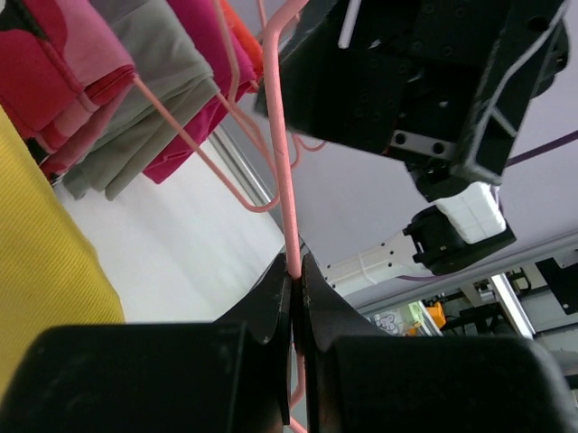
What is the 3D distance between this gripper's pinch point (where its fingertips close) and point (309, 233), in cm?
81.7

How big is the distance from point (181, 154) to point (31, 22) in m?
0.250

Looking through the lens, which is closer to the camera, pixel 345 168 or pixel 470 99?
pixel 470 99

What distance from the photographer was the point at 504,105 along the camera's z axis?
153mm

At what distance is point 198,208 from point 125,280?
0.226 metres

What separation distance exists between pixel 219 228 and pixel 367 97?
58.5 centimetres

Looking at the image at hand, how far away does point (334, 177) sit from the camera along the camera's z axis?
0.861 metres

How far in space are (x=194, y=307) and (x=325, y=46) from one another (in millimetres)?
517

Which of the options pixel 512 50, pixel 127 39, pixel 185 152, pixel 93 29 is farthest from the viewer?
pixel 185 152

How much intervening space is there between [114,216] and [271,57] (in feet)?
1.707

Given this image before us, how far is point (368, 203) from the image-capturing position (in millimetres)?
866

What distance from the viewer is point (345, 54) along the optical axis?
0.183m

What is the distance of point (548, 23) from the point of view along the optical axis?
5.20 inches

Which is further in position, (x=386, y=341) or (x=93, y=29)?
(x=93, y=29)

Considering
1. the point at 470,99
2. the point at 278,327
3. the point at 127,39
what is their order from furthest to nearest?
the point at 127,39 > the point at 470,99 > the point at 278,327

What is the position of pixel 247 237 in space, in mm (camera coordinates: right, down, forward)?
(-104, 46, 791)

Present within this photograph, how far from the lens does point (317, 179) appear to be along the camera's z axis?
0.877 m

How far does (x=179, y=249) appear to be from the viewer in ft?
2.021

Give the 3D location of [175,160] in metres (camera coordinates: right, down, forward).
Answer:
(-0.168, -0.081, 0.502)

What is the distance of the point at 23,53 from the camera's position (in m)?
0.243

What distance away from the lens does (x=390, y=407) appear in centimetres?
2.9

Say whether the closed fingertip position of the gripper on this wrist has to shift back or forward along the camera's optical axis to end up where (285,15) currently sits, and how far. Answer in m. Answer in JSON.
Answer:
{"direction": "back", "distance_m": 0.053}

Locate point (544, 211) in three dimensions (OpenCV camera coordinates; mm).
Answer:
(543, -12, 756)

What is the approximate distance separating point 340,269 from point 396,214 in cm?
31.7

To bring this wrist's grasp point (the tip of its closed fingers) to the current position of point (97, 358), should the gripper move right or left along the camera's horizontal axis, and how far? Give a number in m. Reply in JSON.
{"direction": "left", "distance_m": 0.019}

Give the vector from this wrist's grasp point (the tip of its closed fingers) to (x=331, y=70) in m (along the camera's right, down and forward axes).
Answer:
(0.019, -0.096, 0.035)

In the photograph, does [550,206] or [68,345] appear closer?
[68,345]
